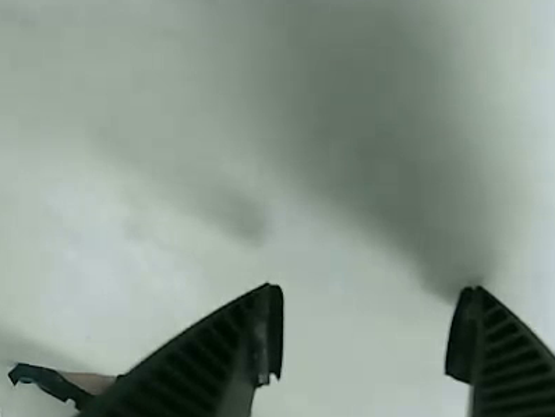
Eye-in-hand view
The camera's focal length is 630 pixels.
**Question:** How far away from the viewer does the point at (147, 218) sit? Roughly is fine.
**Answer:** approx. 14 cm

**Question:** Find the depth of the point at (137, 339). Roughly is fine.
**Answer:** approx. 19 cm

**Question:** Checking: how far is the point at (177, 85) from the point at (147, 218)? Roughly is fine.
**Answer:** approx. 4 cm

